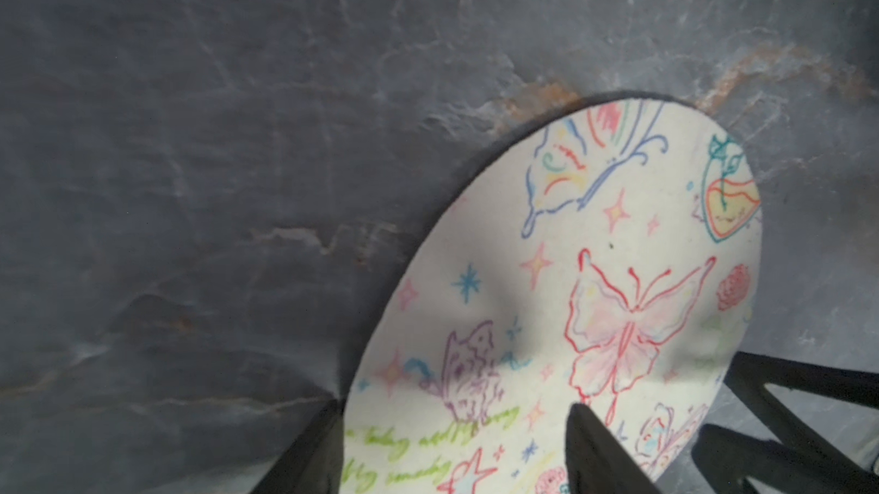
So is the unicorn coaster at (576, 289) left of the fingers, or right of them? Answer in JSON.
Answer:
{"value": "right"}
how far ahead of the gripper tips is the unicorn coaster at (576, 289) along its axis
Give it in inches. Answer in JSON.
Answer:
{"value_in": 1.1}
